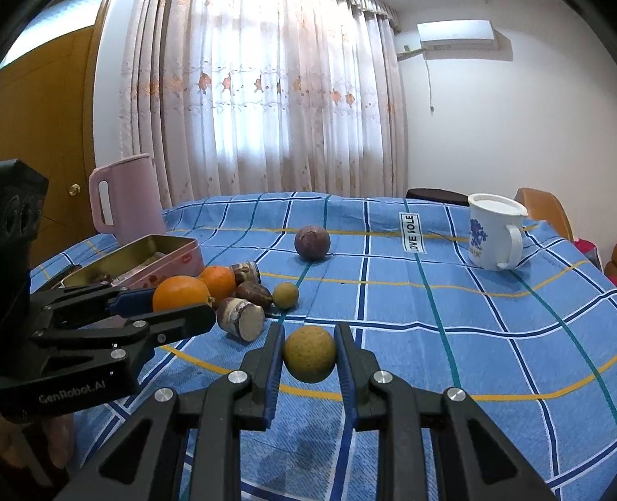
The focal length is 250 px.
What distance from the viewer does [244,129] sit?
126.5cm

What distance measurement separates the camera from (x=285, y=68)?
1263 millimetres

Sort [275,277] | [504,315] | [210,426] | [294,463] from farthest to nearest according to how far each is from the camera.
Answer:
[275,277] > [504,315] > [294,463] > [210,426]

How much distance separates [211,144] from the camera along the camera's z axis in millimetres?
1112

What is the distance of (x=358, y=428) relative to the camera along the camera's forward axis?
0.062 metres

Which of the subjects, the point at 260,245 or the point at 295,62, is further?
the point at 295,62

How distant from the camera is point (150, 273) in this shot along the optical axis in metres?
0.252

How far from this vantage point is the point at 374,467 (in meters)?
0.091

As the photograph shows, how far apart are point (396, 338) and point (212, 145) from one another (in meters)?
1.245

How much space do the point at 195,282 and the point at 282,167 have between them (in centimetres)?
145.7

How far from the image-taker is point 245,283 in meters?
0.245

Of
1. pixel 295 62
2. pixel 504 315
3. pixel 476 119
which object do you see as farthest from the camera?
pixel 476 119

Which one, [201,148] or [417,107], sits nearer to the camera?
[201,148]

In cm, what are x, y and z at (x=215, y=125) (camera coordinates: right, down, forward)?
(-48.2, -65.8, 110.4)

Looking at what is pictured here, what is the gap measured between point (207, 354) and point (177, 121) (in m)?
1.195

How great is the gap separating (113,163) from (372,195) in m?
2.002

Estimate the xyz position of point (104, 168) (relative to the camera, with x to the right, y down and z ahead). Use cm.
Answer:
(-47.1, -20.2, 40.4)

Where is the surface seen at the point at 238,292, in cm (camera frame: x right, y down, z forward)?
(-7.0, 4.1, 23.7)

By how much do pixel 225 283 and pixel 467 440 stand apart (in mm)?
243

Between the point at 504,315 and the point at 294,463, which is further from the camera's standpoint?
the point at 504,315

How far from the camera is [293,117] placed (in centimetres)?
139.6

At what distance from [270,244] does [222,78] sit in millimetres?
1190

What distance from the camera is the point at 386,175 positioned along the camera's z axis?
2.152 meters
